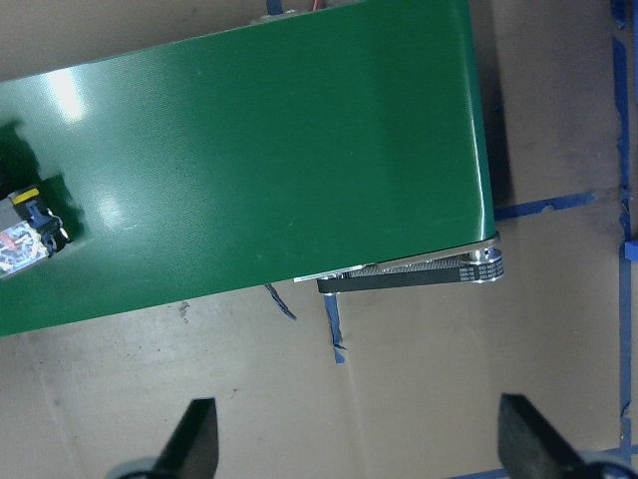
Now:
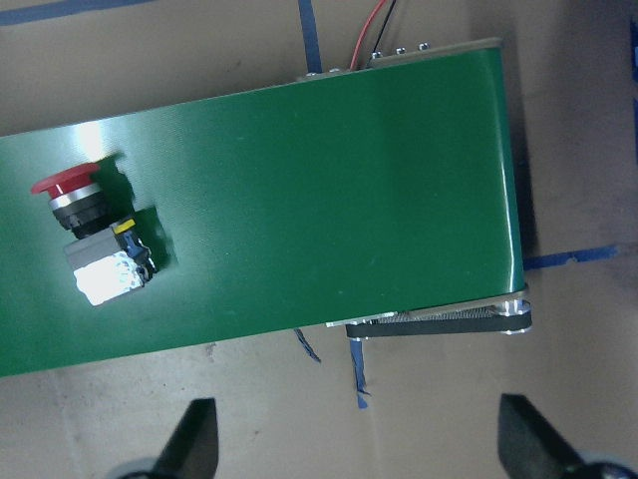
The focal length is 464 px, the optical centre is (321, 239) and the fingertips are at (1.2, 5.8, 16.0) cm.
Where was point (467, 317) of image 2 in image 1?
[437, 268]
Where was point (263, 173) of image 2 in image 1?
[223, 124]
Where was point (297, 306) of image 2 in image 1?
[262, 261]
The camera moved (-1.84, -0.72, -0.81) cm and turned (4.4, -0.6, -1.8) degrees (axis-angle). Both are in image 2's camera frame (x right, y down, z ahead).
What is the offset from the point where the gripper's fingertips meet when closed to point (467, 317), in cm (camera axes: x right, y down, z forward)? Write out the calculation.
Match in image 1: (437, 268)
Lens distortion: small
Corrected for the turn = (437, 268) rotated by (-4.4, 0.6, 1.8) degrees = (442, 308)
Disparity in x = 442 - 467 = -25 px
Pixels from centre = 442 - 321 = 121 px
Depth = (focal length * move right - pixels from centre * move ahead) / disparity = (464 * (-1.84) - 121 * (-0.81)) / (-25) = (-853.76 - (-98.01)) / (-25) = -755.75 / (-25) = 30.2 cm
Right of the camera = (x - centre x) * depth / focal length = (467 - 321) * 30.2 / 464 = 9.5 cm
Down from the camera = (y - centre y) * depth / focal length = (317 - 239) * 30.2 / 464 = 5.1 cm
From the fingertips = (right, down, depth) - fingertips = (9.5, 5.1, 30.2) - (1.2, 5.8, 16.0) = (8.3, -0.7, 14.2) cm
If I closed now, would that point be between the fingertips? no
